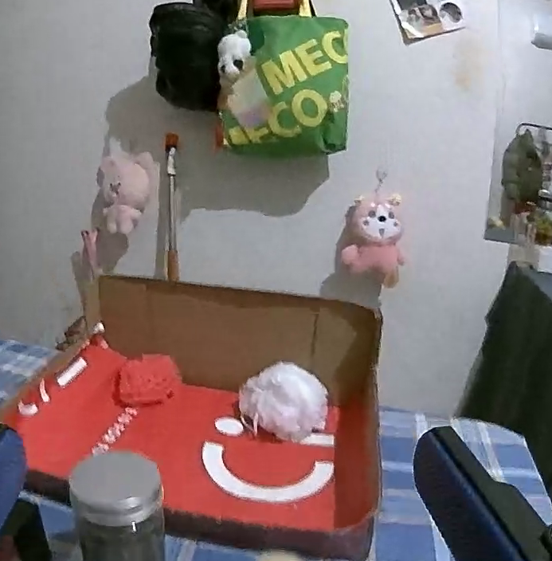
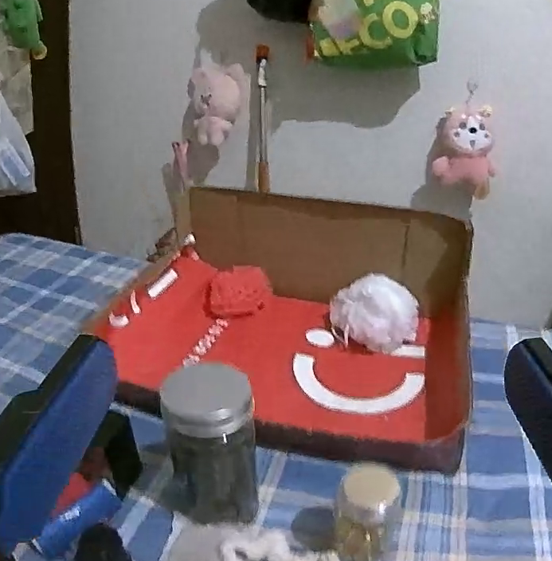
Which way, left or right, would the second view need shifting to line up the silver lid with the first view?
left
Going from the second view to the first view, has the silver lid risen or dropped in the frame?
dropped
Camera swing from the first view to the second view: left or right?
left
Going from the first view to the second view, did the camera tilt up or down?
down
